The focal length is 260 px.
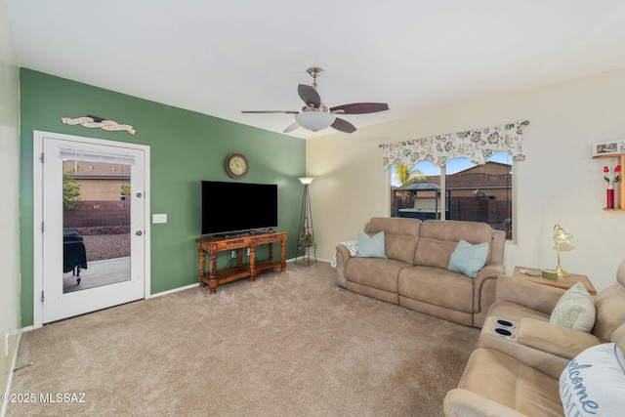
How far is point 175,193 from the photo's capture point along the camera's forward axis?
380cm

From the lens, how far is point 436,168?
4191mm

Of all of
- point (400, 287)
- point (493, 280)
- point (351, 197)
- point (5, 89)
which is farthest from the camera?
point (351, 197)

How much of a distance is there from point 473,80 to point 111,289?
16.3 ft

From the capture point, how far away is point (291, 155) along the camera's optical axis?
5.49 m

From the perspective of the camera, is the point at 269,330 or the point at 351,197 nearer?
the point at 269,330

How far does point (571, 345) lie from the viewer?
1.32 metres

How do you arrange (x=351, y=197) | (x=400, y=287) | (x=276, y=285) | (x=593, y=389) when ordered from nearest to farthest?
(x=593, y=389), (x=400, y=287), (x=276, y=285), (x=351, y=197)

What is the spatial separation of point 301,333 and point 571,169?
353 cm

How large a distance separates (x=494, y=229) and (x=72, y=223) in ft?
17.3

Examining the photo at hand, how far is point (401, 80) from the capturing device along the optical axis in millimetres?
2994

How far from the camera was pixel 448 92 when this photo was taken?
3326 millimetres

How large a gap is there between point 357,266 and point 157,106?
3526 mm

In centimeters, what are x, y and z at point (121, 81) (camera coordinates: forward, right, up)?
(300, -218, 145)

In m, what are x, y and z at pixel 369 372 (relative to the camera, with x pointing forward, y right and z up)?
(2.01, 0.44, -1.26)

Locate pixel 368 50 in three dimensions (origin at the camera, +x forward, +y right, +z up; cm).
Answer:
(239, 51, 144)

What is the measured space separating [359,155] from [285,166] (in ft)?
4.95

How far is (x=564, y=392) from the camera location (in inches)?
40.3

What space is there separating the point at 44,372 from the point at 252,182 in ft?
11.2

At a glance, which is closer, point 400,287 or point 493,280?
point 493,280

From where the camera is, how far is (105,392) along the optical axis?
1.82 m

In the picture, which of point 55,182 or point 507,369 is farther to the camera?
point 55,182

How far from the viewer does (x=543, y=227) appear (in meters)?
3.18
